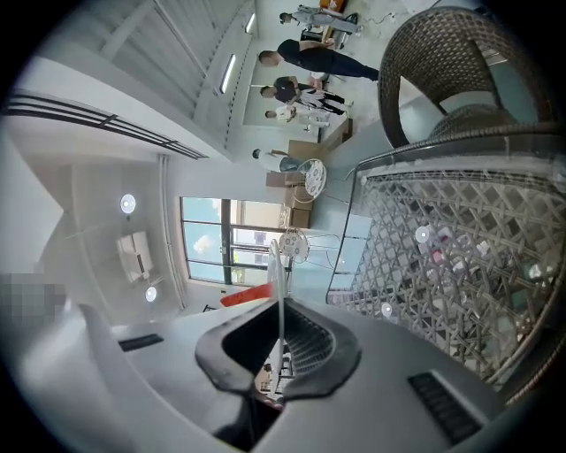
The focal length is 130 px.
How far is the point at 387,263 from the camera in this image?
0.923ft

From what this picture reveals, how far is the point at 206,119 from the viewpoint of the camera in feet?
6.864

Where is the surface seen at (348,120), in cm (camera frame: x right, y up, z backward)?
(110.8, 187.4, -176.1)

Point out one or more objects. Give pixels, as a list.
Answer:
- plate (274,264)
- watermelon (246,295)

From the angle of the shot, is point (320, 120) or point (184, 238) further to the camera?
point (184, 238)

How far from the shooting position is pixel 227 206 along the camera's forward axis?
13.503 feet

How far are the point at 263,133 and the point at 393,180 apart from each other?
4302mm

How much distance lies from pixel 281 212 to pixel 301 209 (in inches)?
51.65

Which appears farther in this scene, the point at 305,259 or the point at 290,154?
the point at 290,154

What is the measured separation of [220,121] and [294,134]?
2096mm

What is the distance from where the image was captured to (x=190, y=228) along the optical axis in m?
4.222

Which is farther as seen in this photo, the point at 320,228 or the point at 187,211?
the point at 187,211

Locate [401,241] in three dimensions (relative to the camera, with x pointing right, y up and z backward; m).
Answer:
(0.271, -0.023, -0.248)

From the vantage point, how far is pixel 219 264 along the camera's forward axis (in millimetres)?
4592

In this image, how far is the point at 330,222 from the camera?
2100 mm

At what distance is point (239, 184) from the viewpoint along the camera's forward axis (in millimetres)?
3782

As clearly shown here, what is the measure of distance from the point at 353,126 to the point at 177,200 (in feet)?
17.002

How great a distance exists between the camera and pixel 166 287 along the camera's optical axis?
3961 mm
